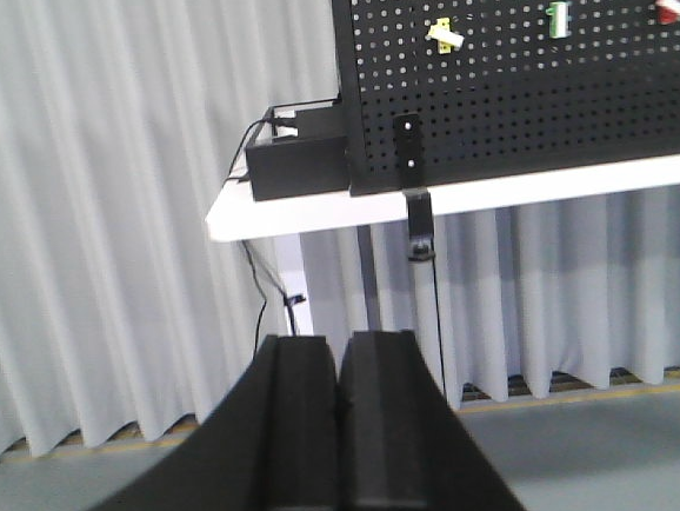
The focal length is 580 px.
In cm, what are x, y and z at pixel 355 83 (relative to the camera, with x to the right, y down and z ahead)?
(1.9, -20.1, 66.5)

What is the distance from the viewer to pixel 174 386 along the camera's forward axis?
1681 mm

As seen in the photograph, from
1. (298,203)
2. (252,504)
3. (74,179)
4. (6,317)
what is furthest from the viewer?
(6,317)

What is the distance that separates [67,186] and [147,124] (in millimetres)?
284

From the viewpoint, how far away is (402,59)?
65.7 centimetres

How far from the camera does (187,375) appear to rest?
160.1cm

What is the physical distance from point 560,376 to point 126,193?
4.262ft

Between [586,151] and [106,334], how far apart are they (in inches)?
53.66

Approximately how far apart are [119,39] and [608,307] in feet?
4.584

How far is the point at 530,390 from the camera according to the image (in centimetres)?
165.3

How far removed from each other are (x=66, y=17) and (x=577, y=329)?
150.4 centimetres

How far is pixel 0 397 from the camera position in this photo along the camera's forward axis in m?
1.645

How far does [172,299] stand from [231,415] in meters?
1.497

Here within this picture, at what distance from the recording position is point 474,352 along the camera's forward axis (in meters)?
1.635

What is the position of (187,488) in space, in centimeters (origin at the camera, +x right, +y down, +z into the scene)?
(-1.8, 2.7, 7.0)

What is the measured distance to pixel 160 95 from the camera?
1374mm

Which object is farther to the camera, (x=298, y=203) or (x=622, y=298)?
(x=622, y=298)

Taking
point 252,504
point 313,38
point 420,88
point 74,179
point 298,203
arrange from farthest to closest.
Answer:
point 74,179 > point 313,38 > point 298,203 > point 420,88 > point 252,504

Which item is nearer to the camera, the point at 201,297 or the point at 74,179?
the point at 74,179

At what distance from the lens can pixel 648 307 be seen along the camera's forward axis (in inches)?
61.34

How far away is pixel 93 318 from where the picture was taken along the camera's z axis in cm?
160.3

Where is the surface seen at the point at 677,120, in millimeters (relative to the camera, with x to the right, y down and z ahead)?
(404, -162, 694)
